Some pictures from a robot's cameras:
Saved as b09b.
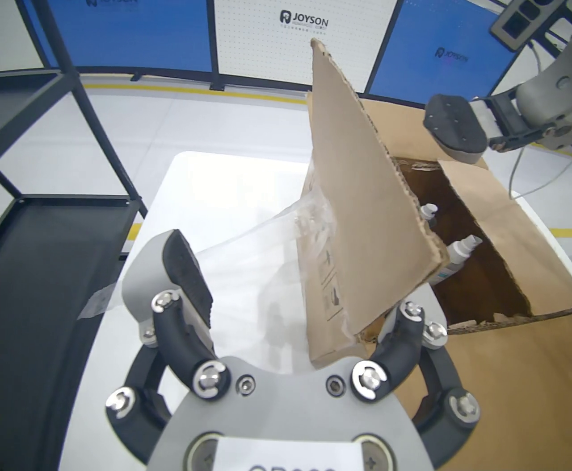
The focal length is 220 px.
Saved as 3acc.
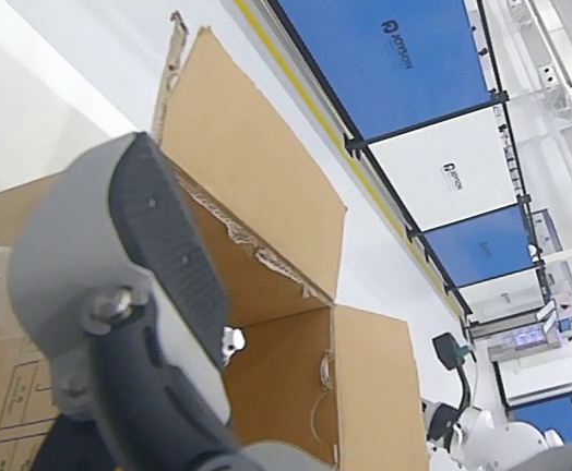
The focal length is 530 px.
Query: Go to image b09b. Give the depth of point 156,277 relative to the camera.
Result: 7.8 centimeters
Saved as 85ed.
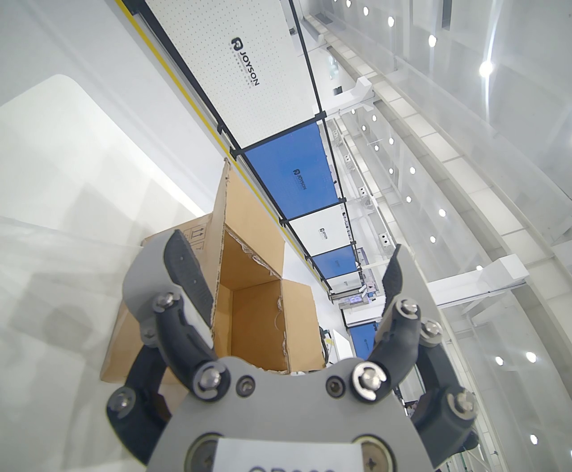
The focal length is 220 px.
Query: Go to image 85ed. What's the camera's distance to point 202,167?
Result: 182.7 centimeters
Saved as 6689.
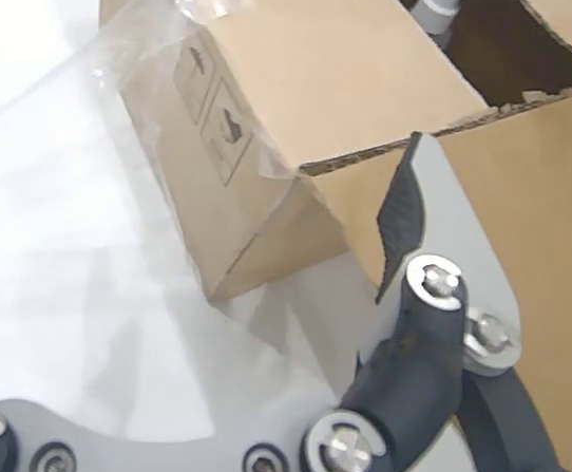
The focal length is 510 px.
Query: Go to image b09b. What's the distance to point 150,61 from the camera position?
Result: 184.1 centimeters
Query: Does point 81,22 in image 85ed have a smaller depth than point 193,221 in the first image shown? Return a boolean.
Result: false
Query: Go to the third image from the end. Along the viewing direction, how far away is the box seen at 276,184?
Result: 50.6 centimeters
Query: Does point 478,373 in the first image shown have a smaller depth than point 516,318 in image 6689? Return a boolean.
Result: false
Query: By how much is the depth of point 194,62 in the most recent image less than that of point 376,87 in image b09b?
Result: 185.7 centimeters
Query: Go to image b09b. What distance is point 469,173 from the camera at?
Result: 30.3 centimeters
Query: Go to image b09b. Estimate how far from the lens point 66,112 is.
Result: 151.8 centimeters
